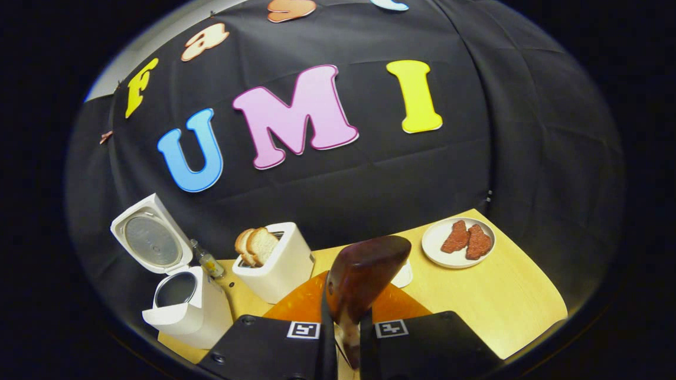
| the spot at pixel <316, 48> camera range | 46.6cm |
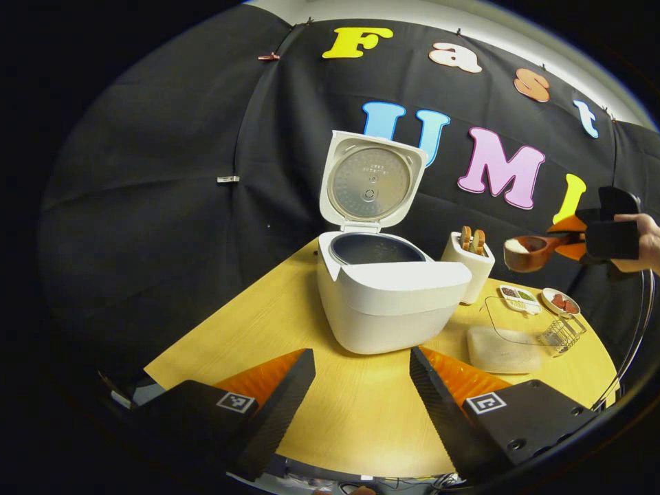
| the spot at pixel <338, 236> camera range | 50.1cm |
